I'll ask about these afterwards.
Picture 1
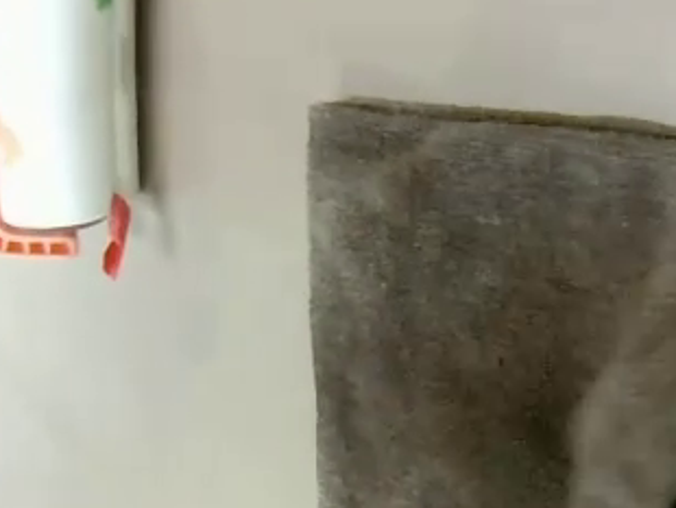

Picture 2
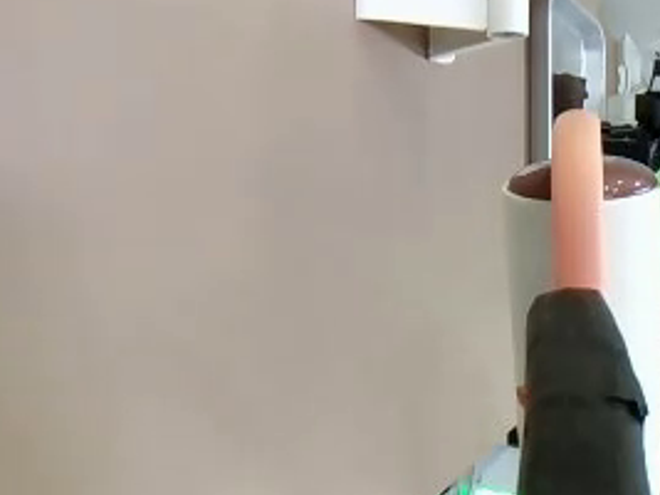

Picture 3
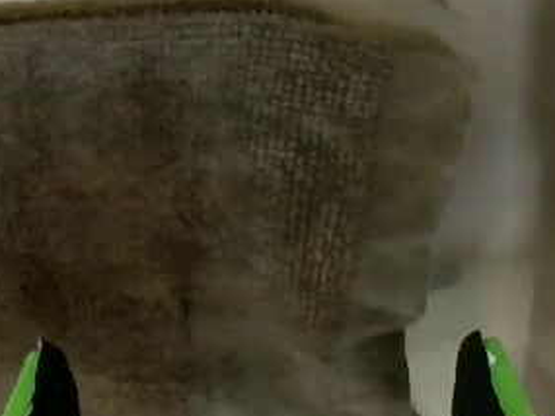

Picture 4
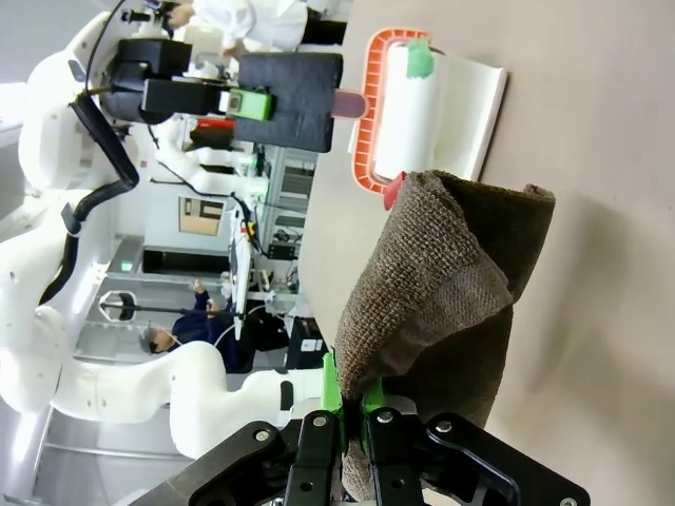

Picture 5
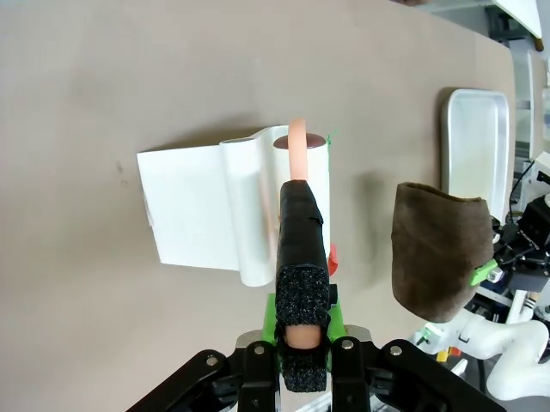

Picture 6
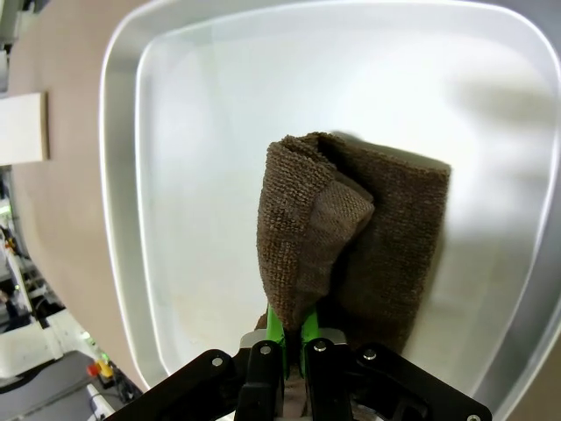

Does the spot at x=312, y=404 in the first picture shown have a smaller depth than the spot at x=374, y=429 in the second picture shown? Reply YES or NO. YES
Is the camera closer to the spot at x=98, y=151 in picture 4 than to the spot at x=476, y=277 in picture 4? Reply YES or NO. NO
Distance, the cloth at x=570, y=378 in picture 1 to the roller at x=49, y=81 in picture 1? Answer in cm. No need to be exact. 20 cm
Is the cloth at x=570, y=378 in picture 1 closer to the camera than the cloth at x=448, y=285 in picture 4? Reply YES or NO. NO
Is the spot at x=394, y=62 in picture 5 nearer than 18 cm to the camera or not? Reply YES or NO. NO
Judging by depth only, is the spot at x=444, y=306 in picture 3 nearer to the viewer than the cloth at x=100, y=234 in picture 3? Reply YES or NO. NO
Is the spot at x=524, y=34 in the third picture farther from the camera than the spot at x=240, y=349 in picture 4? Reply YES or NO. NO
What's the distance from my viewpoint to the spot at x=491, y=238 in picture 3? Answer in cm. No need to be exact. 16 cm
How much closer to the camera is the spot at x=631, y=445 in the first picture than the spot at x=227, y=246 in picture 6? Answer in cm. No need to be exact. 4 cm
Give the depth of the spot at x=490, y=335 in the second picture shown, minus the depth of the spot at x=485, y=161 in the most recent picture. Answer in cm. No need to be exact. 70 cm
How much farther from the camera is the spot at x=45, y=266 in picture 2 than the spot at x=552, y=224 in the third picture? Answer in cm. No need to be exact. 15 cm
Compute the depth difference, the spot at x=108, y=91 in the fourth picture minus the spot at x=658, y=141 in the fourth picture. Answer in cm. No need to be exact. 15 cm
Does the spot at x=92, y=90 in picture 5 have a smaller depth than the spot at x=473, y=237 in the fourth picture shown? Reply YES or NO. NO
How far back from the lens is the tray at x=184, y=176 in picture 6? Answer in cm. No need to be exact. 21 cm
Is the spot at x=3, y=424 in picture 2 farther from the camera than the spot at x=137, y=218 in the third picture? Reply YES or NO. YES
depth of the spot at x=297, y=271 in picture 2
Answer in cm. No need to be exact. 48 cm
